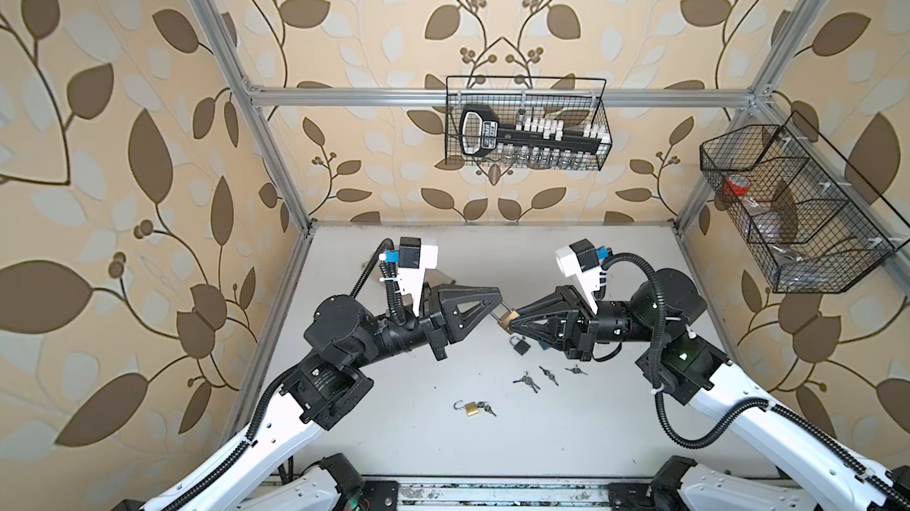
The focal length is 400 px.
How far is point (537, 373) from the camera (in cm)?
92.4
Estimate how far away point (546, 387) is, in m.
0.907
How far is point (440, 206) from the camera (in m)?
1.229
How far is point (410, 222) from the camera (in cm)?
125.8
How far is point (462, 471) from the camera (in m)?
0.796
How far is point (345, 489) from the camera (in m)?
0.635
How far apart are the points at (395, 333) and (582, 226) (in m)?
0.887
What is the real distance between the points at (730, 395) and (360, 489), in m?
0.590
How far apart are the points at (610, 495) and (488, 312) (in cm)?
51.8
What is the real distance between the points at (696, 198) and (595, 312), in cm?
86.6
